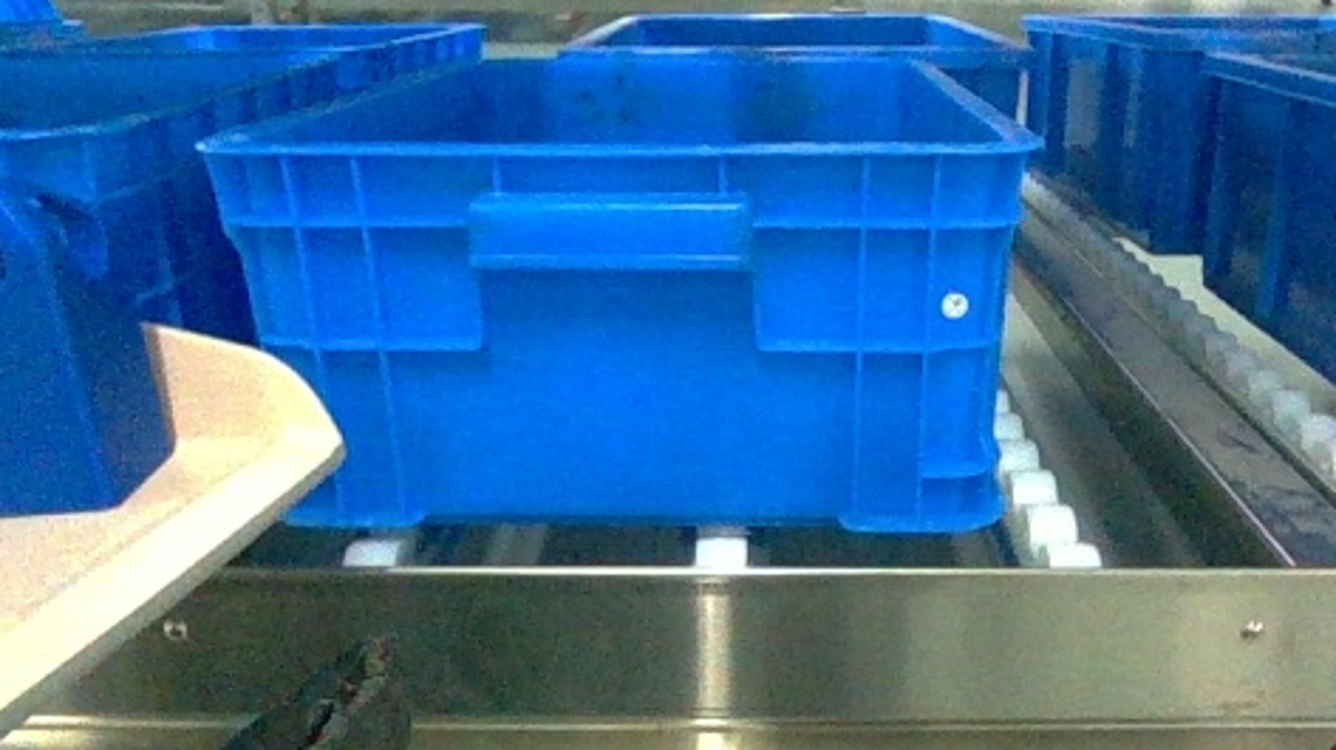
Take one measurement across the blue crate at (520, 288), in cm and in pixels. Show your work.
Physical size ≈ 29.7 cm
Endpoints: (251, 286), (1004, 294)
Size in the image = sqrt((1004 - 251)^2 + (294 - 286)^2) = 753 px
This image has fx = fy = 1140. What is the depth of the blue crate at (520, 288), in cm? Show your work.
Depth = focal length * physical size / size in the image = 1140 * 29.7 / 753 = 45.0 cm
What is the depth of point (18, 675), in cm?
23.6
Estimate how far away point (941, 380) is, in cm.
46.0
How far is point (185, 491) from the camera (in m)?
0.319
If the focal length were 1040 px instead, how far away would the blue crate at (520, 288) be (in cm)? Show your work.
Depth = focal length * physical size / size in the image = 1040 * 29.7 / 753 = 41.0 cm
